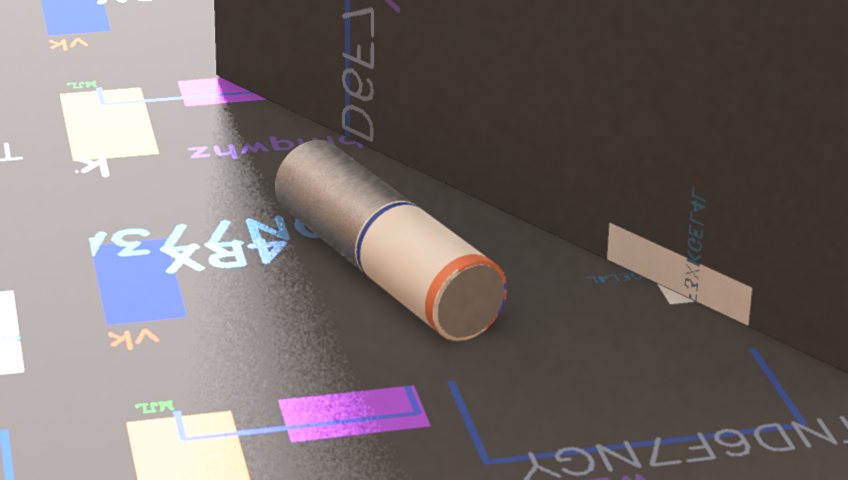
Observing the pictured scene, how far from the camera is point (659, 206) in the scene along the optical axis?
470mm

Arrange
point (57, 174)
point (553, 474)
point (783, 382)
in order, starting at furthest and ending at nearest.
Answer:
1. point (57, 174)
2. point (783, 382)
3. point (553, 474)

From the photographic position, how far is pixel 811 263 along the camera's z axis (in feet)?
1.459

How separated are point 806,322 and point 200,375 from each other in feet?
0.403

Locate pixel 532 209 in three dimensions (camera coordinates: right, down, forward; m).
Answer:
(0.024, -0.007, 0.499)

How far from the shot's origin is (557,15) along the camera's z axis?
47.3 cm

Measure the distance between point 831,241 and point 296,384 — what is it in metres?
0.110

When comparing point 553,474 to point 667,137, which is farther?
point 667,137

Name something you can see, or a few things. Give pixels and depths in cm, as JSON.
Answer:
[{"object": "battery", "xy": [391, 240], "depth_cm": 46.2}]

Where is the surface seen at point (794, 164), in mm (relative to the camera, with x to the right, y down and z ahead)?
(73, -15, 439)

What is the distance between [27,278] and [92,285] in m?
0.015

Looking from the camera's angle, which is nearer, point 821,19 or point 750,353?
point 821,19

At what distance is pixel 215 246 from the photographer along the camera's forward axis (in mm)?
490

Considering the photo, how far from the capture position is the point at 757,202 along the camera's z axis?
45.0 cm

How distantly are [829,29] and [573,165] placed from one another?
8.0 centimetres

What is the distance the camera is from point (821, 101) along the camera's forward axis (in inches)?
16.89

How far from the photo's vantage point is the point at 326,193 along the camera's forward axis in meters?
0.481

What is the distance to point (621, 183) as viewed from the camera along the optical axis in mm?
476
